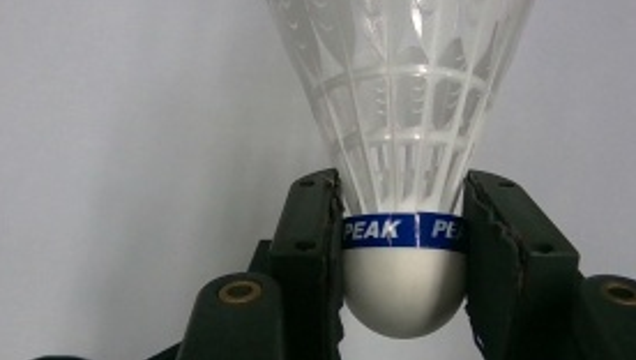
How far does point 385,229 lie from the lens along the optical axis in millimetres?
90

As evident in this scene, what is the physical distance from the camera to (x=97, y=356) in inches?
7.77

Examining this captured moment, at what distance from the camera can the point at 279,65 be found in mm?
230

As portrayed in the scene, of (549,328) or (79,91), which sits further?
(79,91)

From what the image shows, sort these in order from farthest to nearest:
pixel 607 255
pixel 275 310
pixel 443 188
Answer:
pixel 607 255, pixel 443 188, pixel 275 310

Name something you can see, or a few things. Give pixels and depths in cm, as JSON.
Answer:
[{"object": "white feather shuttlecock", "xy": [404, 93], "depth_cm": 8.9}]

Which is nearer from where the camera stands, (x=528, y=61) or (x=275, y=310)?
(x=275, y=310)

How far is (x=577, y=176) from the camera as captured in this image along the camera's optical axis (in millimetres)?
208

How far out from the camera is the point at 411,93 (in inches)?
3.50

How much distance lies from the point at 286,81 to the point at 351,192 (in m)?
0.142

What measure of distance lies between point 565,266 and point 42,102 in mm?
230

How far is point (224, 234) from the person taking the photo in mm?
209

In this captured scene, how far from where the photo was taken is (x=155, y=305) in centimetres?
20.2

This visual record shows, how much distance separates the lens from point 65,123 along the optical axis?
227 millimetres

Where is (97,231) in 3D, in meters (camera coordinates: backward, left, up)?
(-0.212, 0.091, -0.022)

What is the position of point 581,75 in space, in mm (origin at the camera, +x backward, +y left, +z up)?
(-222, -121, 48)

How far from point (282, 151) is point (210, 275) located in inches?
2.36

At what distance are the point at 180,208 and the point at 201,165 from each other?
0.021 metres
